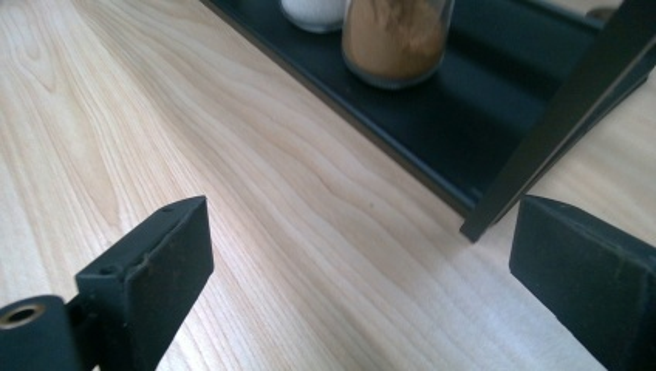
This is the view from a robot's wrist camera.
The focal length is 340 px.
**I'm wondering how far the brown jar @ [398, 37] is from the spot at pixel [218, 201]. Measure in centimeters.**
13.8 centimeters

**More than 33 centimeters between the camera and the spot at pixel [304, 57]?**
no

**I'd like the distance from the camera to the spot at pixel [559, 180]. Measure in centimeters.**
19.6 centimeters

